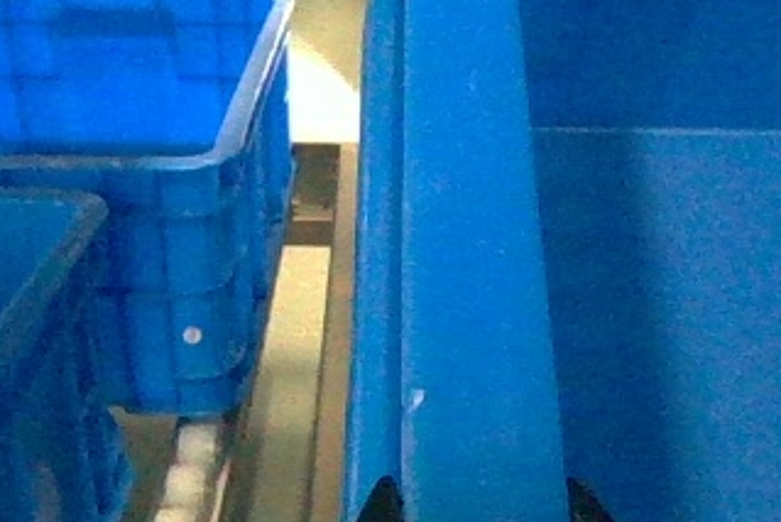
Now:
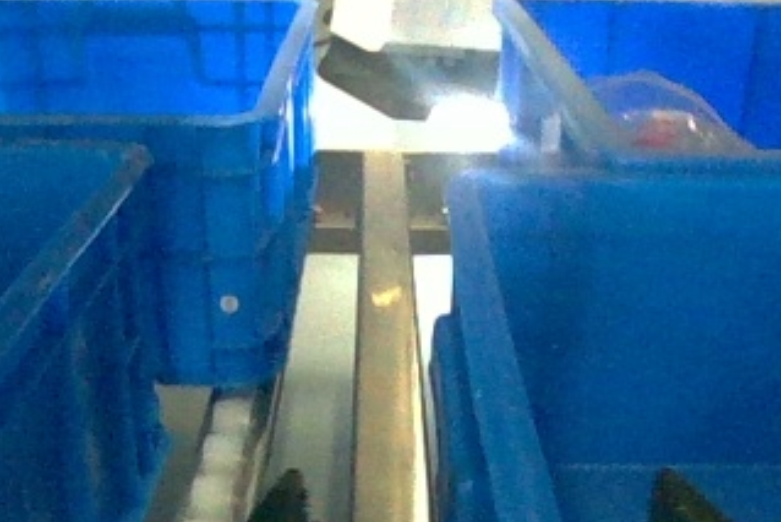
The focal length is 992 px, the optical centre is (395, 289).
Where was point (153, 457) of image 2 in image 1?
[113, 493]
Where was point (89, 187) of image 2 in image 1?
[46, 237]
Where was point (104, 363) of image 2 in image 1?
[58, 425]
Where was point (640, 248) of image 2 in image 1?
hidden
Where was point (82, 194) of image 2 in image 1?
[39, 244]
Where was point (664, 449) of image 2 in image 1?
hidden
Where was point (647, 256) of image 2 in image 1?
hidden
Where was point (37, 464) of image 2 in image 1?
out of view
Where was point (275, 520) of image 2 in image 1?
on the gripper
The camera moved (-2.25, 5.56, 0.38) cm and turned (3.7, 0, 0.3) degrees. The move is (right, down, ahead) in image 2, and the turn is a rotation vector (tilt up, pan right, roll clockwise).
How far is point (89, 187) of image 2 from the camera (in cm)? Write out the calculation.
Match in image 1: (46, 237)
Lens distortion: small
Corrected for the turn = (46, 237) rotated by (-3.7, 0, -0.3) degrees = (46, 303)
Disparity in y = 303 − 187 = 116 px
Pixels from centre = 303 − 289 = 14 px
Depth = (focal length × move down − pixels from centre × move ahead) / disparity = (992 × 5.56 − 14 × 0.38) / 116 = (5515.52 − 5.32) / 116 = 5510.2 / 116 = 47.5 cm
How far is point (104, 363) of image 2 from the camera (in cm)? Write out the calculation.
Match in image 1: (58, 425)
Lens distortion: small
Corrected for the turn = (58, 425) rotated by (-3.7, 0, -0.3) degrees = (55, 493)
Disparity in y = 493 − 363 = 130 px
Pixels from centre = 493 − 289 = 204 px
Depth = (focal length × move down − pixels from centre × move ahead) / disparity = (992 × 5.56 − 204 × 0.38) / 130 = (5515.52 − 77.52) / 130 = 5438 / 130 = 41.8 cm
